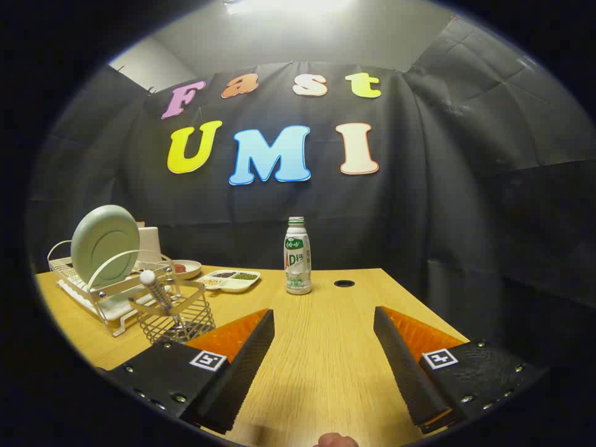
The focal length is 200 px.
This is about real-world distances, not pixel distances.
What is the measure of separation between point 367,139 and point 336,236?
0.50 m

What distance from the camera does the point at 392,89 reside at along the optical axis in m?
0.77

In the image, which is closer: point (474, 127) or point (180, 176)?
point (474, 127)

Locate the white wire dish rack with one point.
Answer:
(87,287)

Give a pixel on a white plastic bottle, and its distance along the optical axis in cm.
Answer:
[298, 256], 43.4 cm

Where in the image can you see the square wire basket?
(177, 316)

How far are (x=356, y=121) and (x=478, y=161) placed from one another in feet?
1.84

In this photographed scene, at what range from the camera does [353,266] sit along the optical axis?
76.2 cm

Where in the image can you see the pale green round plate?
(105,243)

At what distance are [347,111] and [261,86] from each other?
0.48 m

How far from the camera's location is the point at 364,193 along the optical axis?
30.21 inches

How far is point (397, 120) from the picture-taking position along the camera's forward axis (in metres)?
0.76

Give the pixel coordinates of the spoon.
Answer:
(155, 290)

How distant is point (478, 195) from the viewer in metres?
0.48

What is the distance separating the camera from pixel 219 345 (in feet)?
0.29

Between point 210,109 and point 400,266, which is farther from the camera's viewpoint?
point 210,109

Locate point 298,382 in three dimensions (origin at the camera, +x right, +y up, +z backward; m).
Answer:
(-0.007, -0.178, -0.140)

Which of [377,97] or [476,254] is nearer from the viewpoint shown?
[476,254]

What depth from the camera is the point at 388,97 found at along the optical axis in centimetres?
77.5

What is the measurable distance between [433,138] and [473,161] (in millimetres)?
245

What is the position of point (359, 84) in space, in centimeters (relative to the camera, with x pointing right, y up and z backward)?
(28.5, 86.5, -80.2)

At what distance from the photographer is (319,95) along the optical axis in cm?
80.8
